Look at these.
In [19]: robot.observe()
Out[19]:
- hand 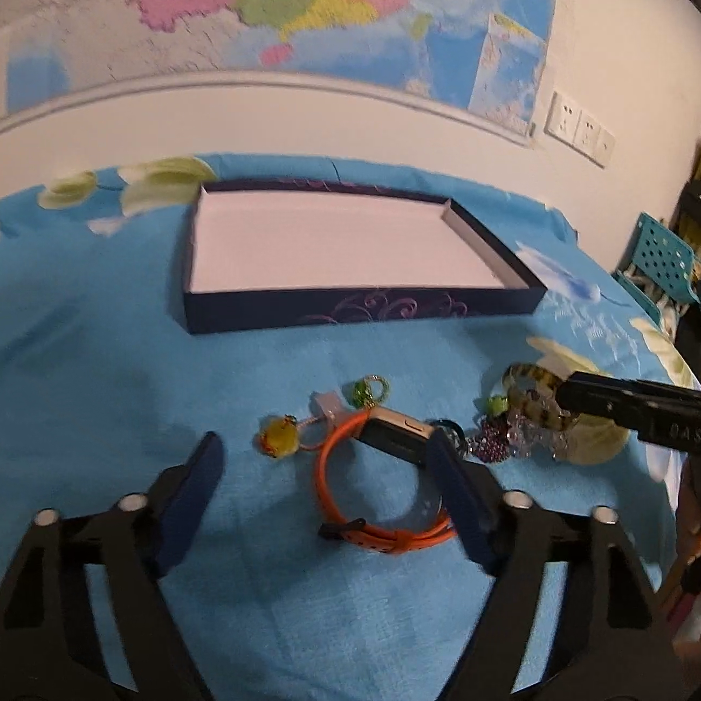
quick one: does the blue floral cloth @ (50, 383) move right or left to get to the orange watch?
right
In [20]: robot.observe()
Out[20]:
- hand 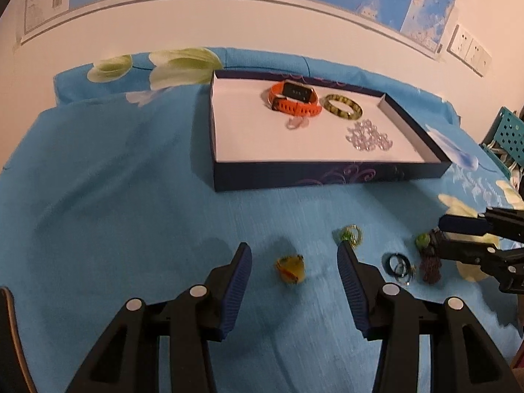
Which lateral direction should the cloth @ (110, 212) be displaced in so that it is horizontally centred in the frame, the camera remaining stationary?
right
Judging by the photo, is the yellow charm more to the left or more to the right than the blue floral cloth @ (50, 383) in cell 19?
right
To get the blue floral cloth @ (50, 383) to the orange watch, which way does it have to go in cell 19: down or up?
down
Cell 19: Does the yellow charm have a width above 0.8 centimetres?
yes
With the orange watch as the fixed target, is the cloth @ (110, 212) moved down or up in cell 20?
up
